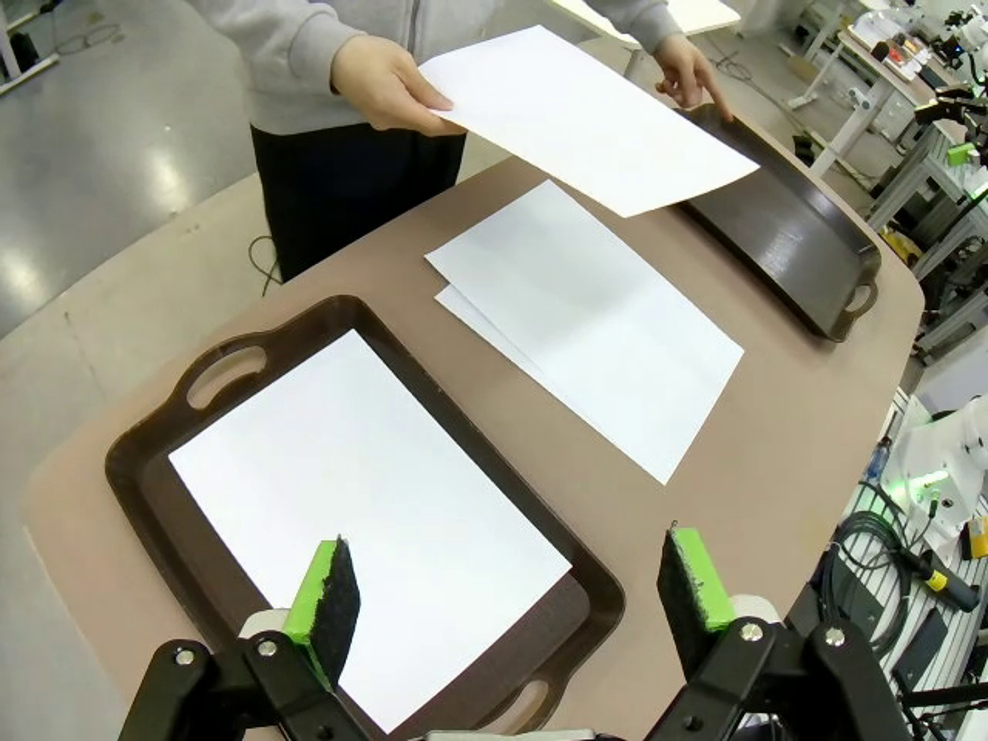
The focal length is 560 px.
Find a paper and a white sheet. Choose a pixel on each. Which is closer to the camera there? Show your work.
Paper: pixel (334, 451), depth ≈ 46.5 cm
White sheet: pixel (605, 332), depth ≈ 58.0 cm
Depths: 46.5 < 58.0
Closer: paper
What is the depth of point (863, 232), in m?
0.727
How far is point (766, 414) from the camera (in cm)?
57.8
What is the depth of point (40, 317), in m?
1.334
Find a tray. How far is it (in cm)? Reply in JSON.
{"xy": [571, 621], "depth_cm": 43.9}
